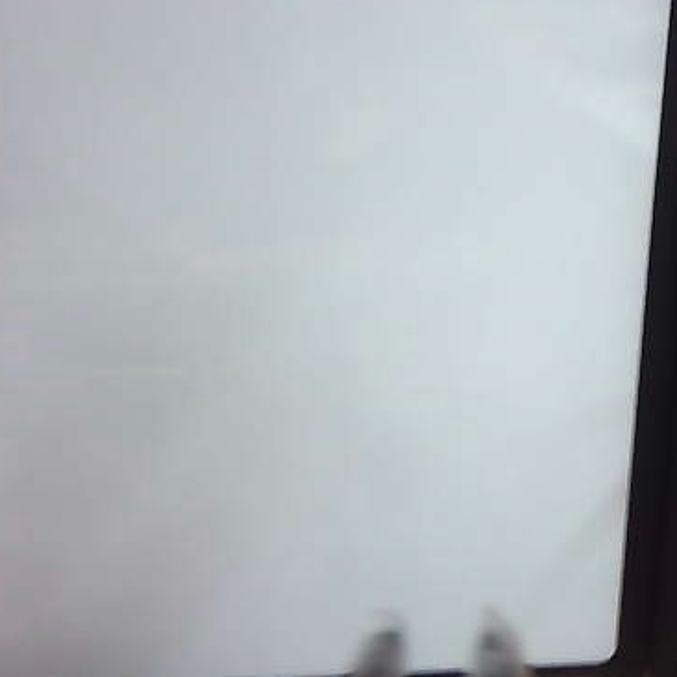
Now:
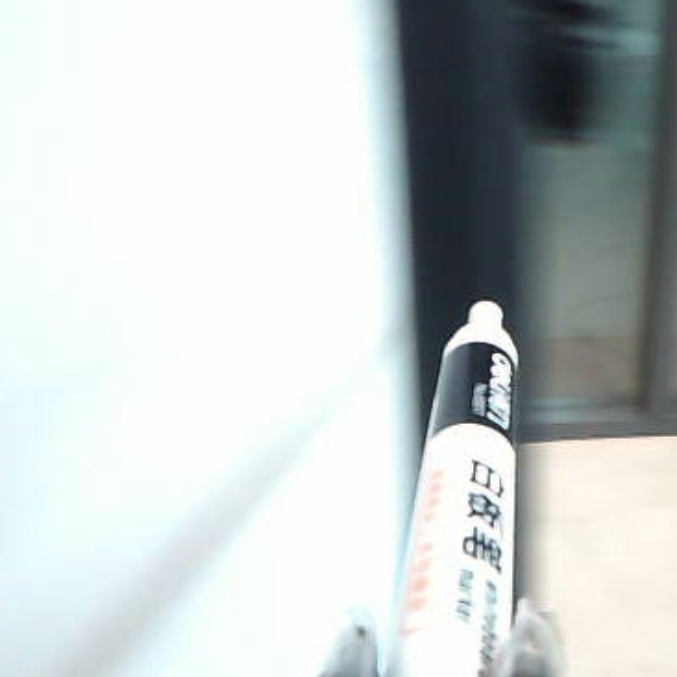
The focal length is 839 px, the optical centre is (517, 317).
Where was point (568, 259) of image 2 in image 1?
out of view
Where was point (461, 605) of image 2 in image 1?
moved
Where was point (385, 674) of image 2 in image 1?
on the gripper
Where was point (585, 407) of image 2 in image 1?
out of view
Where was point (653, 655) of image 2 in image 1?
out of view
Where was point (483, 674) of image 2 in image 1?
on the gripper
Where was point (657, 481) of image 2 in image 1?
out of view
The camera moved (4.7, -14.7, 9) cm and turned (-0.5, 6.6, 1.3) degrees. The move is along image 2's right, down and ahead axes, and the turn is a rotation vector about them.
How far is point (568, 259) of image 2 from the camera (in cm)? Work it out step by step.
In image 1: out of view, so can't triangulate
Depth by eye ≈ 201.3 cm
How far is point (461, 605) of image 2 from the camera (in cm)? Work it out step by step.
In image 1: it moved, so can't triangulate
Depth by eye ≈ 9.8 cm
